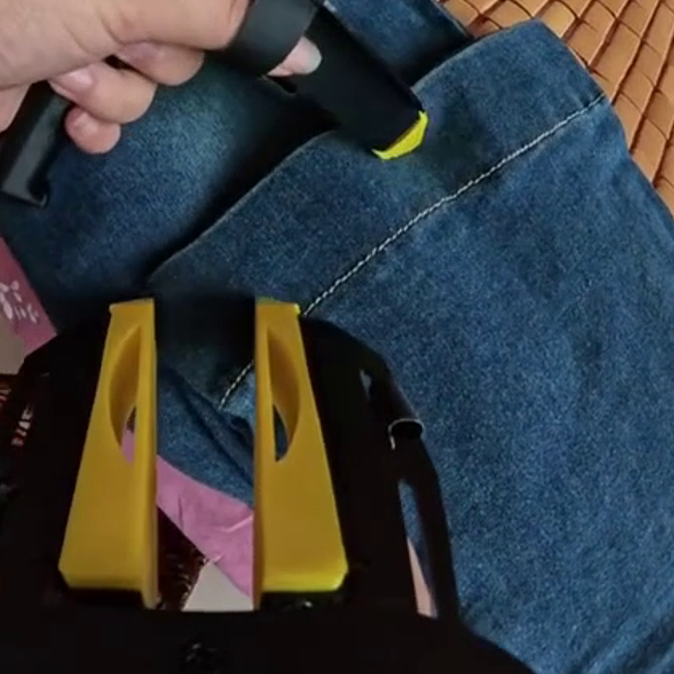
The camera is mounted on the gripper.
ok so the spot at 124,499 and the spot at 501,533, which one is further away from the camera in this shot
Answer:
spot at 501,533
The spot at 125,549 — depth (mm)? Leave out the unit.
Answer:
58
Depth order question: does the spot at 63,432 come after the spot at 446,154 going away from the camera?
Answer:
no
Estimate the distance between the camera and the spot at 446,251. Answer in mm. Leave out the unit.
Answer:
163
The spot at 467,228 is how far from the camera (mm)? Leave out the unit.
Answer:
167
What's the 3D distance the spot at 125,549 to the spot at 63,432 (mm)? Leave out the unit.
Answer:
28
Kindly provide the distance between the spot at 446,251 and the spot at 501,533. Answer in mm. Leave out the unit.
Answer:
102
